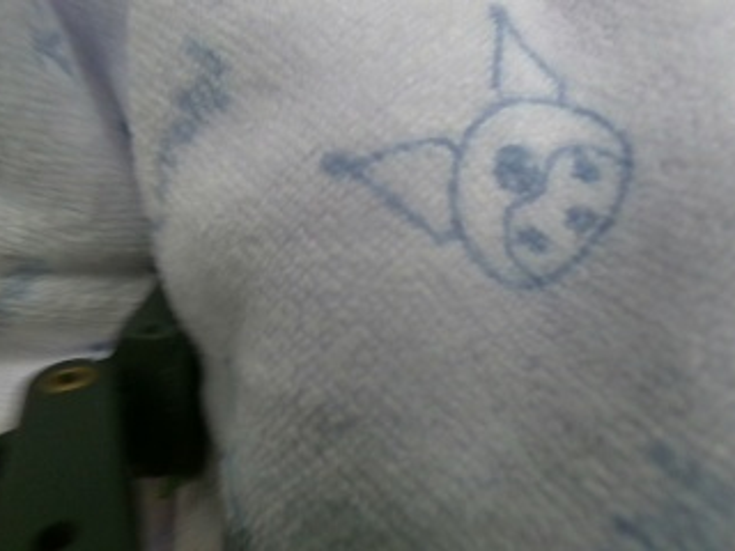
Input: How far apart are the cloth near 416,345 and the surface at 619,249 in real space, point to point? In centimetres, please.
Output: Somewhere around 2.8 centimetres.
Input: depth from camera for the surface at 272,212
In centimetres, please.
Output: Somewhere near 6.7 centimetres.
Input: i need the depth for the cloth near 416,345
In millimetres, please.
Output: Around 63 millimetres.
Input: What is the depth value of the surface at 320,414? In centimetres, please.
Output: Close to 6.4 centimetres.
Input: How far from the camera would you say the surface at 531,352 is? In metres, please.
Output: The depth is 0.063 metres.
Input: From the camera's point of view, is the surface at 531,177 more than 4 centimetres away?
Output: yes
